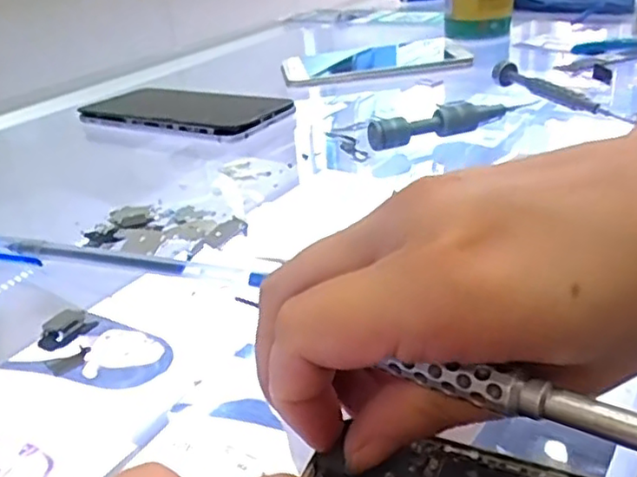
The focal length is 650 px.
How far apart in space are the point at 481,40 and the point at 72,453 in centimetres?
49.9

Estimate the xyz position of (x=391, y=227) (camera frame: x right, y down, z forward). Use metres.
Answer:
(0.016, -0.002, 0.144)

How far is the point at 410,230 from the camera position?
0.140 metres

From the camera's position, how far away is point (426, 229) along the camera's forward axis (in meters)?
0.138

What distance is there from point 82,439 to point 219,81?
1.575ft

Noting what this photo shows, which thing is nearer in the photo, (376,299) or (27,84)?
(376,299)

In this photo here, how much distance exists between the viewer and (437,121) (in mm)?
383

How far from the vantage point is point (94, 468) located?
0.476 meters

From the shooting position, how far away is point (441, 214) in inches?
5.47

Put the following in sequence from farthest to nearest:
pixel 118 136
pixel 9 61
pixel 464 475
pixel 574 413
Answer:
pixel 9 61, pixel 118 136, pixel 464 475, pixel 574 413

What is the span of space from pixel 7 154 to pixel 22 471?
1.921ft

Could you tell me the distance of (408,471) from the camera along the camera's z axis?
0.544 ft

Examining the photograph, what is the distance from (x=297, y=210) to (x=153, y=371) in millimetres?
252

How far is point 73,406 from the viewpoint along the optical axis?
537mm

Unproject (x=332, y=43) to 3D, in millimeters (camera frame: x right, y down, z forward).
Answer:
(19, -261, 864)

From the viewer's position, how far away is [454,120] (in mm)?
386

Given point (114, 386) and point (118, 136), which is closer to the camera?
point (118, 136)

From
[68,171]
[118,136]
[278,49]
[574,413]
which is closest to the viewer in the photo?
[574,413]

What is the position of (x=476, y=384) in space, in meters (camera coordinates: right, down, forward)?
(0.034, 0.032, 0.140)

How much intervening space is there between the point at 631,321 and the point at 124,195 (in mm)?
881

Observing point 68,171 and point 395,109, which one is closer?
point 395,109

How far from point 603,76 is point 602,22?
0.824 feet

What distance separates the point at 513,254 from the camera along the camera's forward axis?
0.131 m
